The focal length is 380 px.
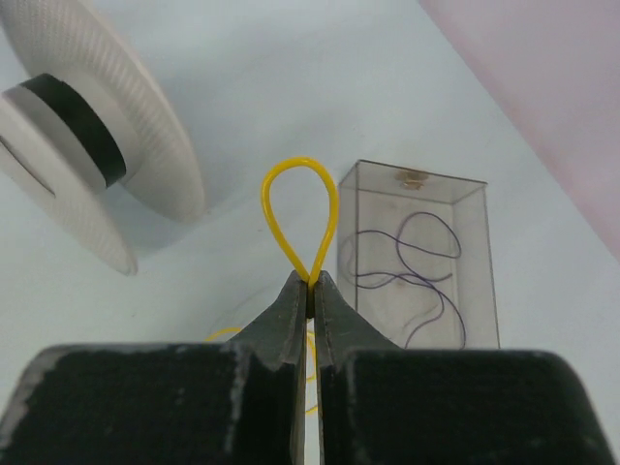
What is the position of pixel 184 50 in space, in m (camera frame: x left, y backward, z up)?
(0.155, -0.448, 0.220)

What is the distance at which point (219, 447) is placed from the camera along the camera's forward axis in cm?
2.9

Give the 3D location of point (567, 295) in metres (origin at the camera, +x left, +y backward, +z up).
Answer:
(-0.339, -0.502, -0.082)

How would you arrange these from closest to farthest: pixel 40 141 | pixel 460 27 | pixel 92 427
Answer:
1. pixel 92 427
2. pixel 40 141
3. pixel 460 27

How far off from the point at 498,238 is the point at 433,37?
32.0 centimetres

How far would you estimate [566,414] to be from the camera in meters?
0.030

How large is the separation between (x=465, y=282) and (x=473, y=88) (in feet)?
0.993

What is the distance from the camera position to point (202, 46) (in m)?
0.457

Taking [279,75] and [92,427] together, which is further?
[279,75]

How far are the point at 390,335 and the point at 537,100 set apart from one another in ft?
1.289

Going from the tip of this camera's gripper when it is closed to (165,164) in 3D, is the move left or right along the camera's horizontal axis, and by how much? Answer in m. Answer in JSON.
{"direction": "left", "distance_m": 0.111}

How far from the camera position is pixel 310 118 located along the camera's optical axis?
469 millimetres

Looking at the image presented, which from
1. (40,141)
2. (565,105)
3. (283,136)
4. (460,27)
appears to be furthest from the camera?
(460,27)

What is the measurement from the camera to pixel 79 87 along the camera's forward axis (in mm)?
253

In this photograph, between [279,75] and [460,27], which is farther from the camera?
[460,27]

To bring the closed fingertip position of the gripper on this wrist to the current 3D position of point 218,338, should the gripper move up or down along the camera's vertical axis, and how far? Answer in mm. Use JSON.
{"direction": "down", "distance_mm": 85}

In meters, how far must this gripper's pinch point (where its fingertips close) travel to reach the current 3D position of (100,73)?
0.207

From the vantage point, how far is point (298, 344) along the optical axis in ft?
0.269

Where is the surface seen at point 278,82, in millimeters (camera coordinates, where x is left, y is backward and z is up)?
(45, -472, 190)

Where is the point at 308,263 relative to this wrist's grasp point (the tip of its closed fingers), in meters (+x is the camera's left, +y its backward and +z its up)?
(0.005, -0.268, -0.014)

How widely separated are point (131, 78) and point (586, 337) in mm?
585

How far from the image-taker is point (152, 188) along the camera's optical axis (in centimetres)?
32.1

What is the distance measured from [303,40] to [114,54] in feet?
1.075

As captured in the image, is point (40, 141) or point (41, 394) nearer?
point (41, 394)

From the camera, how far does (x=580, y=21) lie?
445 millimetres

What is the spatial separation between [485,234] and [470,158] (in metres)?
0.148

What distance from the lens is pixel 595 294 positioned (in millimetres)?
515
